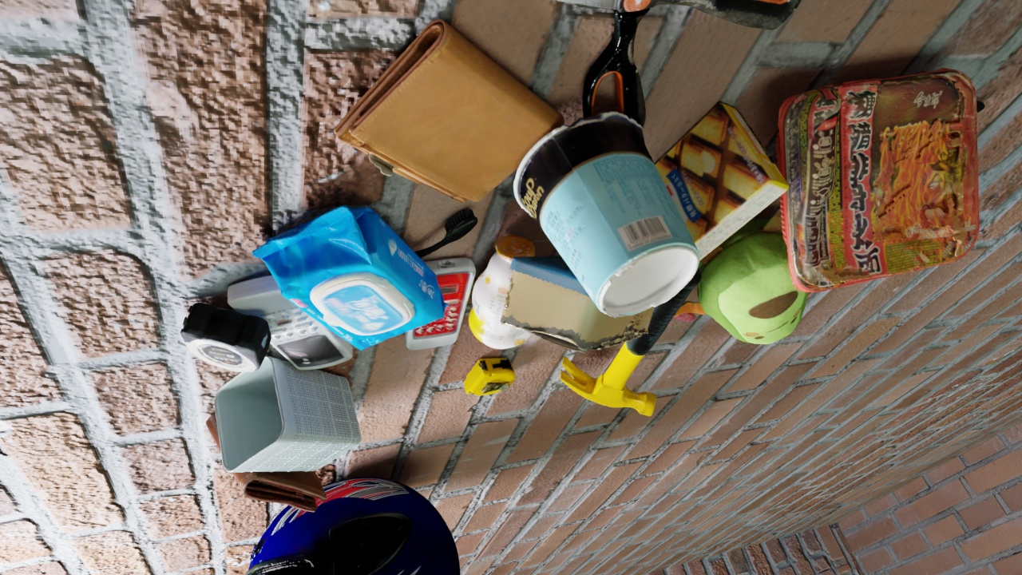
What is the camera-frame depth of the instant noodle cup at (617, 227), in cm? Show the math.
Edge pixels: (562, 126), (645, 311)
Real size parallel to the image plane ~ 14.8 cm
Apparent size = sqrt((645 - 562)**2 + (311 - 126)**2) = 203 px
Focal length ~ 730 px
Depth = focal length * real size / apparent size = 730 * 14.8 / 203 = 53.2 cm
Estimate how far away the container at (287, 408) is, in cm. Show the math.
Edge pixels: (214, 414), (356, 414)
Real size parallel to the image plane ~ 14.2 cm
Apparent size = 356 - 214 = 142 px
Depth = focal length * real size / apparent size = 730 * 14.2 / 142 = 73.0 cm
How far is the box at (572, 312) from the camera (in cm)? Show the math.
Edge pixels: (511, 277), (646, 332)
Real size parallel to the image plane ~ 12.8 cm
Apparent size = sqrt((646 - 511)**2 + (332 - 277)**2) = 146 px
Depth = focal length * real size / apparent size = 730 * 12.8 / 146 = 64.0 cm
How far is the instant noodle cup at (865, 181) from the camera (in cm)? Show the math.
Edge pixels: (874, 79), (874, 279)
Real size parallel to the image plane ~ 16.9 cm
Apparent size = 279 - 79 = 200 px
Depth = focal length * real size / apparent size = 730 * 16.9 / 200 = 61.7 cm
